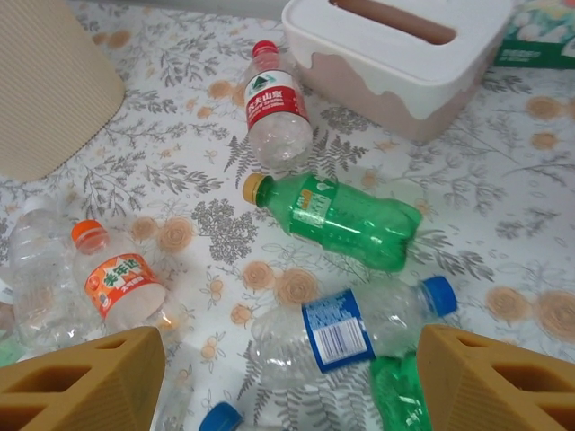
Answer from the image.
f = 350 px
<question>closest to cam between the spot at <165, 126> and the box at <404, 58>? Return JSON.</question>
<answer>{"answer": "box at <404, 58>"}</answer>
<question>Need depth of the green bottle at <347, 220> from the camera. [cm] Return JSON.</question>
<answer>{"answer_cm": 28.5}</answer>
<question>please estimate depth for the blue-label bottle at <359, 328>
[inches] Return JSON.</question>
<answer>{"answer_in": 9.9}</answer>
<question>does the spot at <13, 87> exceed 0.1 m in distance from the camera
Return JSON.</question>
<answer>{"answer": true}</answer>
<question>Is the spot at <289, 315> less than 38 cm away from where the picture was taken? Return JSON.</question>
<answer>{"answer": true}</answer>
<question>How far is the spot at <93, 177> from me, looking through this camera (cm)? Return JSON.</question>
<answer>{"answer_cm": 44.1}</answer>
